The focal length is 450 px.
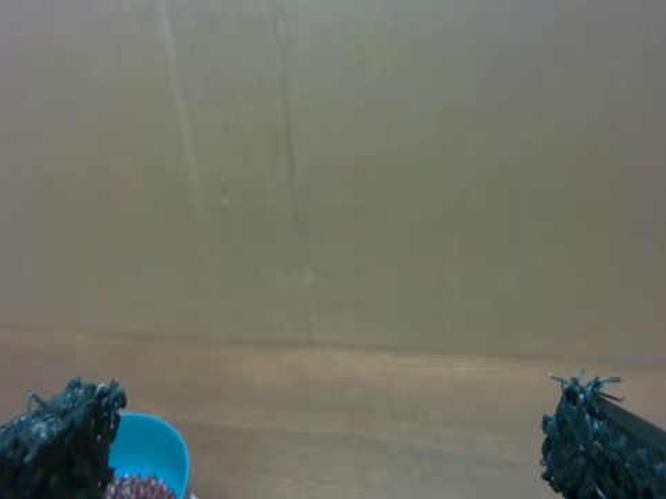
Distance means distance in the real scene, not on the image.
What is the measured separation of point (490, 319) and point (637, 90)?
29.5 centimetres

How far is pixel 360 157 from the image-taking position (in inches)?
20.65

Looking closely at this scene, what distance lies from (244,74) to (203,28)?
0.220 ft

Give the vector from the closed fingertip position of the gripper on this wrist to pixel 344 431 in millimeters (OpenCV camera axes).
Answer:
(12, 171, 411)

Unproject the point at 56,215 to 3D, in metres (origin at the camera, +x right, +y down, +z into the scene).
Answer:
(-0.408, -0.050, 0.664)

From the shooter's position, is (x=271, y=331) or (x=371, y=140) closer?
(x=371, y=140)

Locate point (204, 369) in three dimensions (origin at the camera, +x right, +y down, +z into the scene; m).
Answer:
(-0.181, 0.169, 0.636)

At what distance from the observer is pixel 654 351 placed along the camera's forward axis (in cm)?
53.2

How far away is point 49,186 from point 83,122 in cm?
12.3

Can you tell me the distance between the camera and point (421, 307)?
1.907 feet

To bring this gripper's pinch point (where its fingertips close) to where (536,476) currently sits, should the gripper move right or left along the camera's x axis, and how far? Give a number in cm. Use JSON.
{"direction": "right", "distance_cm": 19.5}

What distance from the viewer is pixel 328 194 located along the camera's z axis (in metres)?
0.55

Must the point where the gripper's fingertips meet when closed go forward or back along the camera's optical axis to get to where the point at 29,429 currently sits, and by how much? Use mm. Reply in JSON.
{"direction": "back", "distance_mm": 23}

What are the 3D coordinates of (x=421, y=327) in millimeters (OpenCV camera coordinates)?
(116, 103, 593)

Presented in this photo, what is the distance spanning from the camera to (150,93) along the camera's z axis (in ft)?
1.81

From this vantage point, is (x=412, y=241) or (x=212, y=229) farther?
(x=212, y=229)

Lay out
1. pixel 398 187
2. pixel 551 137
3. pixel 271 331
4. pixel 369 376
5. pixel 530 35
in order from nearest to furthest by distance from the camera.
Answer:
pixel 530 35
pixel 551 137
pixel 398 187
pixel 369 376
pixel 271 331

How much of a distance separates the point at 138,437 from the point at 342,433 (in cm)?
21.3

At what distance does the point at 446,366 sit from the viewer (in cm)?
58.8

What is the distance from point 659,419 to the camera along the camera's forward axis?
47.6 centimetres

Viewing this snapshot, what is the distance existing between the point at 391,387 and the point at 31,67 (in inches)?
24.24

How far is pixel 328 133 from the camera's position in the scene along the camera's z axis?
0.52 meters

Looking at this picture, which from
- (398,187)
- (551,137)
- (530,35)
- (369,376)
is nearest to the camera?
(530,35)

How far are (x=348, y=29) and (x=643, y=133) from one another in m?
0.32

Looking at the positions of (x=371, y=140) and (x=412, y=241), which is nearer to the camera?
(x=371, y=140)

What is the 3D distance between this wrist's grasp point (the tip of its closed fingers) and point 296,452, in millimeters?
435

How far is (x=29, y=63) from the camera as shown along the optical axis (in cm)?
57.6
